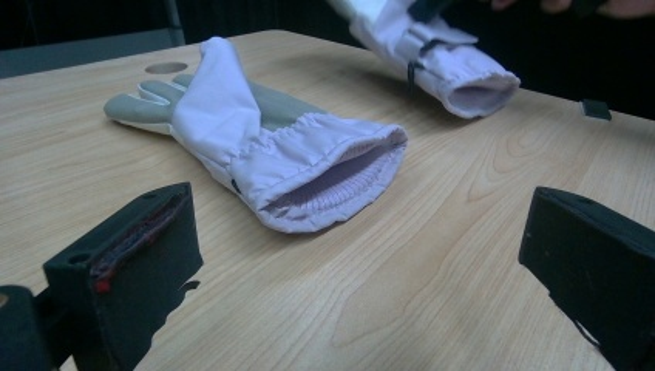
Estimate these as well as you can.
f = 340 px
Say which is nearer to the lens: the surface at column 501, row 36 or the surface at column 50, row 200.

the surface at column 50, row 200

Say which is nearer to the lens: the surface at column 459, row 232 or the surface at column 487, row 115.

the surface at column 459, row 232

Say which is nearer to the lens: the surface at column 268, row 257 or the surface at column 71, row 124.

the surface at column 268, row 257

